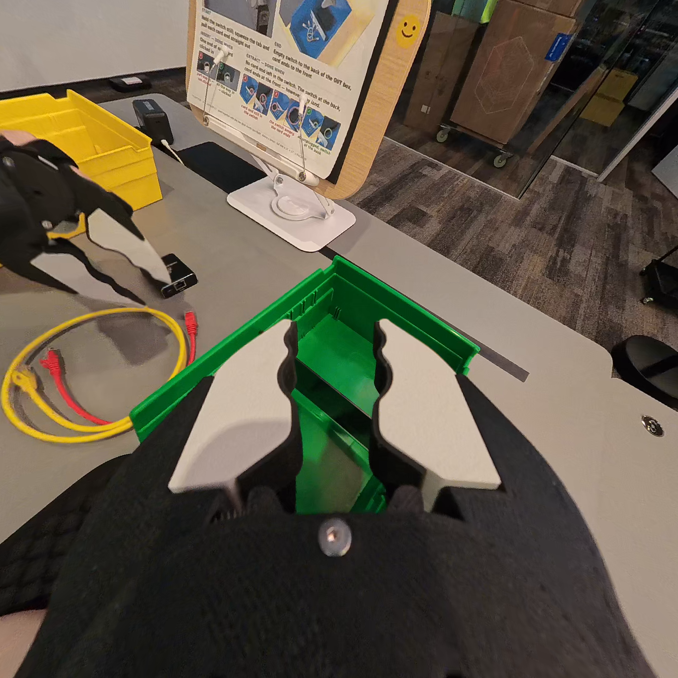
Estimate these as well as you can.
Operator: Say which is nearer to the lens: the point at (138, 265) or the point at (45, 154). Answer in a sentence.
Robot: Of the point at (138, 265) and the point at (45, 154), the shallower in depth is the point at (45, 154).
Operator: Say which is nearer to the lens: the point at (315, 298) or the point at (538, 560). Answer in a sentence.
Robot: Of the point at (315, 298) and the point at (538, 560), the shallower in depth is the point at (538, 560).
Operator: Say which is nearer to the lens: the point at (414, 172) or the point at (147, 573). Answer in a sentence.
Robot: Of the point at (414, 172) and the point at (147, 573), the shallower in depth is the point at (147, 573).
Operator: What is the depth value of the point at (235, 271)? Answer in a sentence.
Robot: Along the camera's viewing axis, the point at (235, 271) is 467 mm out.
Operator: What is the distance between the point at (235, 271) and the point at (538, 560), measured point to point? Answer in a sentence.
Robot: From the point at (235, 271) to the point at (538, 560) it is 488 mm.
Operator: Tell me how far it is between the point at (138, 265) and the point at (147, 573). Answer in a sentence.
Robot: The segment joining the point at (138, 265) and the point at (147, 573) has a length of 310 mm.
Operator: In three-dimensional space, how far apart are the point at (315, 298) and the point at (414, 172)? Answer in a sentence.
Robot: The actual distance between the point at (315, 298) and the point at (414, 172) is close to 2424 mm.
